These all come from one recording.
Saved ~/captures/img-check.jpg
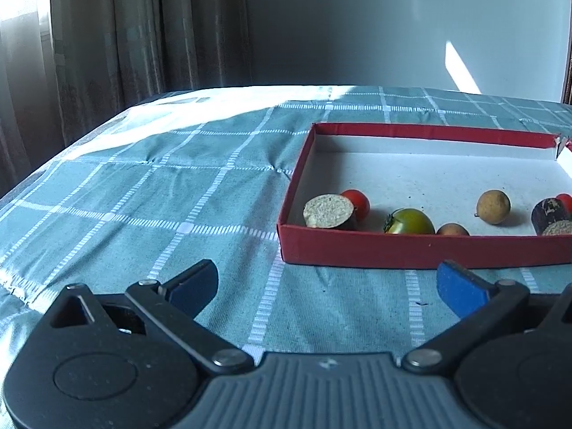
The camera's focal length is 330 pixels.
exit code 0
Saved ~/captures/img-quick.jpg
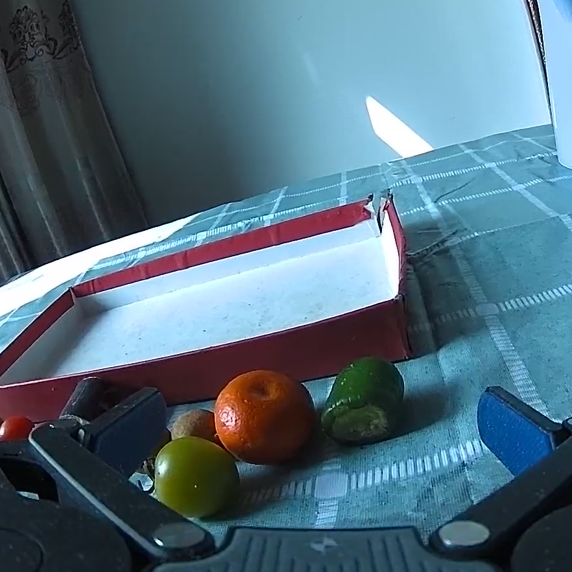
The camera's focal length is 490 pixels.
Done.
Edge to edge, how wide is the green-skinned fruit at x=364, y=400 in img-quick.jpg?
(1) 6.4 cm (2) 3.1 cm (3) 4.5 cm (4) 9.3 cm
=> 2
